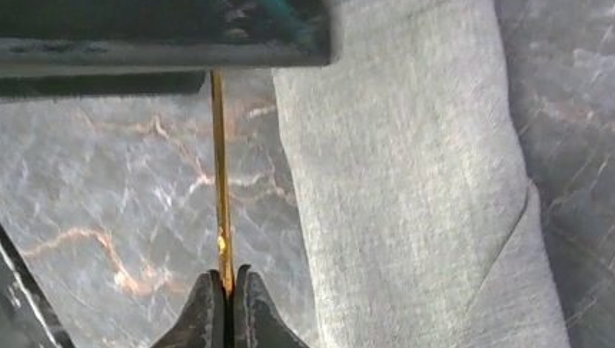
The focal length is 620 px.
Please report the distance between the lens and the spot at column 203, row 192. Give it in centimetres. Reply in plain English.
The estimated depth of the spot at column 203, row 192 from the camera is 29.6 centimeters.

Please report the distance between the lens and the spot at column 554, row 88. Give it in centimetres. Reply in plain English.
The estimated depth of the spot at column 554, row 88 from the camera is 24.5 centimeters.

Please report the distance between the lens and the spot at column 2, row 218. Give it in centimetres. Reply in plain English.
The estimated depth of the spot at column 2, row 218 from the camera is 35.0 centimeters.

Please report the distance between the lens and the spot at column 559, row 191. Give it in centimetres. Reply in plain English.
The estimated depth of the spot at column 559, row 191 from the camera is 23.3 centimeters.

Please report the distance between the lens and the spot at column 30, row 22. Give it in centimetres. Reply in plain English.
The estimated depth of the spot at column 30, row 22 from the camera is 9.5 centimeters.

